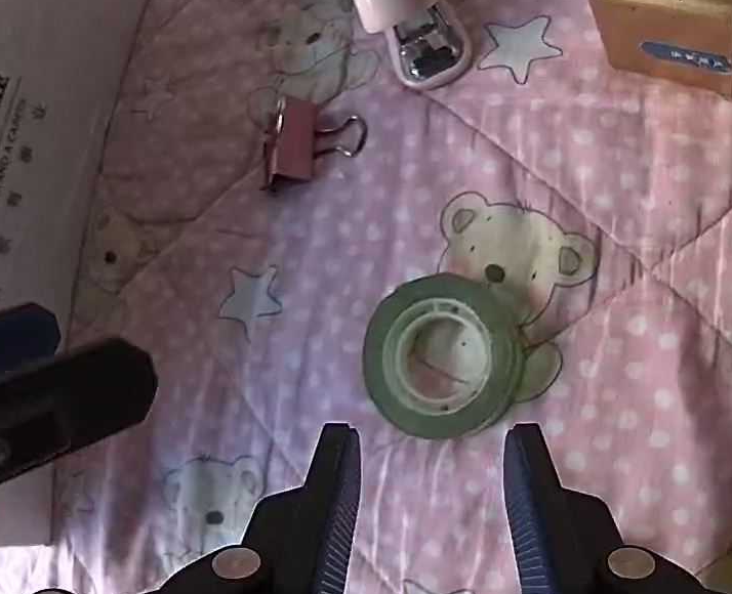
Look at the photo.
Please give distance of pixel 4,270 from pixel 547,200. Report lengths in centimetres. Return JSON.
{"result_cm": 22.6}

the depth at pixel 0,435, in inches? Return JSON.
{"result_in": 3.8}

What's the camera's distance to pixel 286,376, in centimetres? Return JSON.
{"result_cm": 21.5}

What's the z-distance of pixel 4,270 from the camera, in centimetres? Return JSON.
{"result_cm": 24.8}

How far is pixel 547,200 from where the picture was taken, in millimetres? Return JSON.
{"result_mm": 184}

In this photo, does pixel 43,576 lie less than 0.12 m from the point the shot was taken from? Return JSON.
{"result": false}

